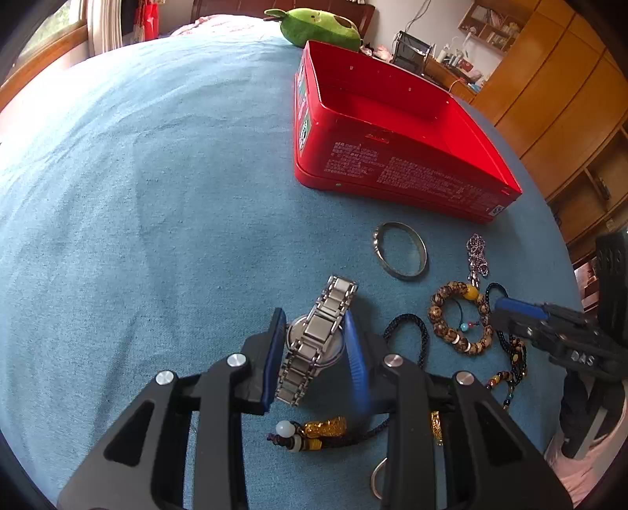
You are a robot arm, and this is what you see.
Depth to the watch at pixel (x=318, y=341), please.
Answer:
11.2 cm.
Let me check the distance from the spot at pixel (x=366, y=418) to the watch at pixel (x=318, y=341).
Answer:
6.5 cm.
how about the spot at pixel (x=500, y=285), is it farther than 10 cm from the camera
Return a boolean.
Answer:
True
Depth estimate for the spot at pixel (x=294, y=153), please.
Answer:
19.6 cm.
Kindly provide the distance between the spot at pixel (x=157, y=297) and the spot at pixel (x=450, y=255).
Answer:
23.3 cm.
